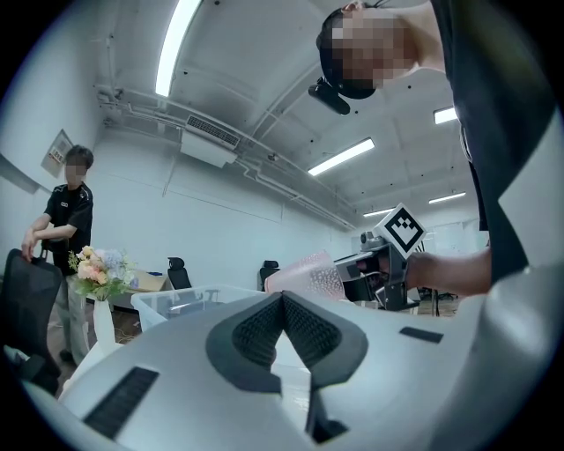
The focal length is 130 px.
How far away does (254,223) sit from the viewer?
2902mm

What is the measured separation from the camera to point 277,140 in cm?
257.0

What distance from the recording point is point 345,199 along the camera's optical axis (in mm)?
4899

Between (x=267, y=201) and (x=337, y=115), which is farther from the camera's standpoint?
(x=267, y=201)

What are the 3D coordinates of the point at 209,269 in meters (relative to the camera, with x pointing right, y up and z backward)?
(-1.283, -0.794, -2.173)

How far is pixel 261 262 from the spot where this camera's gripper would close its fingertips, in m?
2.879

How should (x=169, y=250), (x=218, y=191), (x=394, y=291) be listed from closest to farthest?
(x=394, y=291) → (x=169, y=250) → (x=218, y=191)

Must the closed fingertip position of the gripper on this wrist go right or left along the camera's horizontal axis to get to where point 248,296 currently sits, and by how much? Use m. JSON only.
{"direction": "left", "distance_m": 0.159}

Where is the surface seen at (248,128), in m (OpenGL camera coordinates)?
(-0.601, 1.812, -2.106)

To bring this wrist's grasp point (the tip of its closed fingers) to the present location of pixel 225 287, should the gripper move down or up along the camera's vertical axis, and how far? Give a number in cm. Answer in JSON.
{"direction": "down", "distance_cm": 25.2}

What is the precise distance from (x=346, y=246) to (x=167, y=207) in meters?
6.238

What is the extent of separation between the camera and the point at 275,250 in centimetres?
313.9

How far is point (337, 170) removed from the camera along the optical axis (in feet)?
11.120

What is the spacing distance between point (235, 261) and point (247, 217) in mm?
952

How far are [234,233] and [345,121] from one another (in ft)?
10.020

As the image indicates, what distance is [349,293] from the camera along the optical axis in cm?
19.8

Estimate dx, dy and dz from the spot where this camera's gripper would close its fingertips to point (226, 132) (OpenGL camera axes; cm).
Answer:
(-85.8, 151.2, -163.4)

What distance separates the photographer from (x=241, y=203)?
9.113ft

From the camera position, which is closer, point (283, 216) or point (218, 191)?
point (218, 191)

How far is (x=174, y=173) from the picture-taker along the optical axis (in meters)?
1.964

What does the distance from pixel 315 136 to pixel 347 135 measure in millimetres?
659

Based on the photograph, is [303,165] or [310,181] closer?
[303,165]

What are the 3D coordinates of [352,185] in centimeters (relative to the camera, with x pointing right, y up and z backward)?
(236.8, 135.0, -402.1)

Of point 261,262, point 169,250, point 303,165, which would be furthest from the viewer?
point 303,165

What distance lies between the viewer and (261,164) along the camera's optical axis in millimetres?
2534

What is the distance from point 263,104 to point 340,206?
4.373 metres

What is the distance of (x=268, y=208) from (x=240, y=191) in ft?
2.580
